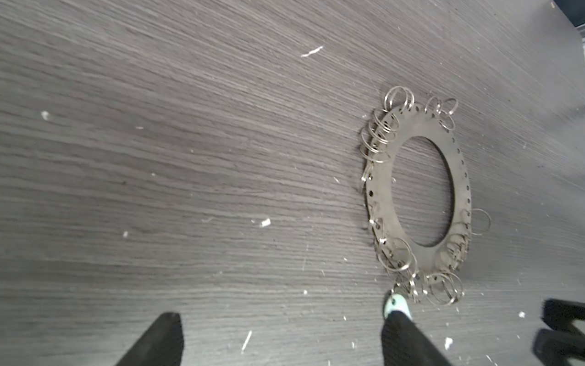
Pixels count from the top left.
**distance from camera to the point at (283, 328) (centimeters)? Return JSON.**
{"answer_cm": 18.1}

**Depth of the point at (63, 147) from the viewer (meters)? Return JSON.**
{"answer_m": 0.126}

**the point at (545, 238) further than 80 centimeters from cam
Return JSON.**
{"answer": false}

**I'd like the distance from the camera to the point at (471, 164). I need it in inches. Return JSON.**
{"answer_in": 12.7}

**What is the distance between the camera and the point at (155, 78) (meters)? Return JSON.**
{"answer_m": 0.150}

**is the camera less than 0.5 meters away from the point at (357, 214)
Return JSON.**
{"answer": true}

